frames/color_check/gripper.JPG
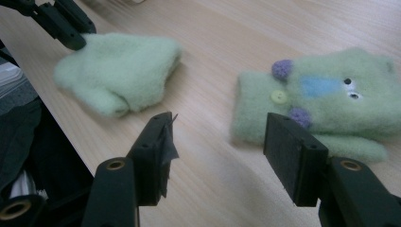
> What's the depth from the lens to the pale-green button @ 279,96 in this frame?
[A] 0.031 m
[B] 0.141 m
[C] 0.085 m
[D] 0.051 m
[B] 0.141 m
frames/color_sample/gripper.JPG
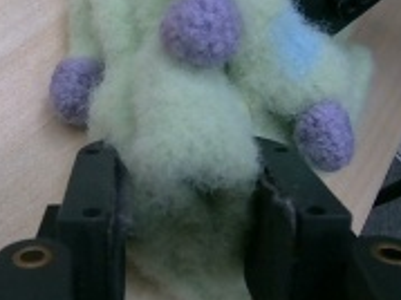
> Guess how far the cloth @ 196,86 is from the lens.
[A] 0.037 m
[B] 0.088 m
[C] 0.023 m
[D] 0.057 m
[B] 0.088 m
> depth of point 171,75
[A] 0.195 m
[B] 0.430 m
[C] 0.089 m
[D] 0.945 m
[C] 0.089 m
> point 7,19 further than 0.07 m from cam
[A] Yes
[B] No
[A] Yes
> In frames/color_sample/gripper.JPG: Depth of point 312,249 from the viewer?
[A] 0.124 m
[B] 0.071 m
[B] 0.071 m
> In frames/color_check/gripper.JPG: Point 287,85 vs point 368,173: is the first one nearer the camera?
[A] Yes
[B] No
[B] No
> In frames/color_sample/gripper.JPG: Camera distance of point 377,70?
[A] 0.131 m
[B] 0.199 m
[B] 0.199 m
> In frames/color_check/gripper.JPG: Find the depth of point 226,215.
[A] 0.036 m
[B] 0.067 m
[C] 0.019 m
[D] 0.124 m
[D] 0.124 m
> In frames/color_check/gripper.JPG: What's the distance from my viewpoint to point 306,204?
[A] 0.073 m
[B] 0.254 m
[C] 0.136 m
[A] 0.073 m
